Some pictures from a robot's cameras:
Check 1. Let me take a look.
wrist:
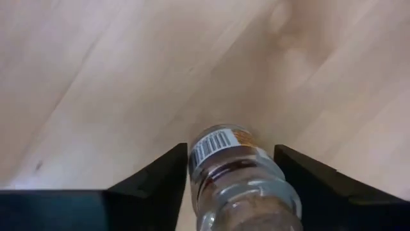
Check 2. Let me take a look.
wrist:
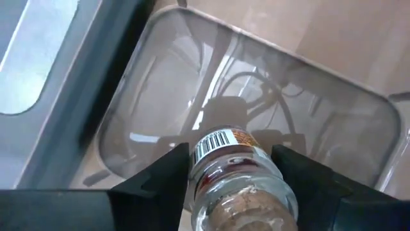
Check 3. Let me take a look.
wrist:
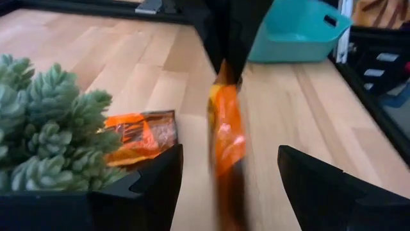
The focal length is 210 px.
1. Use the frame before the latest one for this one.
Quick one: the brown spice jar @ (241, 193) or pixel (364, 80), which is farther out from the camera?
pixel (364, 80)
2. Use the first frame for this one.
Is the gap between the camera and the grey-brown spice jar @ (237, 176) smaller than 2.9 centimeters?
no
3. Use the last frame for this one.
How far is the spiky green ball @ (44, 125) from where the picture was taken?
around 10.2 centimeters
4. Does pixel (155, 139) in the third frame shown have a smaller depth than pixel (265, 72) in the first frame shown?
no
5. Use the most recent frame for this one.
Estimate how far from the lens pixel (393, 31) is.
around 50.6 centimeters
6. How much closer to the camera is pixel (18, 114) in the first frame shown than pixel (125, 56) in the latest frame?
27.0 centimeters
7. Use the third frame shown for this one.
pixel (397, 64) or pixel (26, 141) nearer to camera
pixel (26, 141)
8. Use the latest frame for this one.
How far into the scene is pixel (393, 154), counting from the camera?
around 26.0 centimeters
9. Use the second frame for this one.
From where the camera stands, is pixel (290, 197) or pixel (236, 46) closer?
pixel (290, 197)
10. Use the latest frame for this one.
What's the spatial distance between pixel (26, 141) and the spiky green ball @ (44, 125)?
around 1.0 centimeters
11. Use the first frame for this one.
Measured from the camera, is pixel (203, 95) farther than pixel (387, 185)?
no
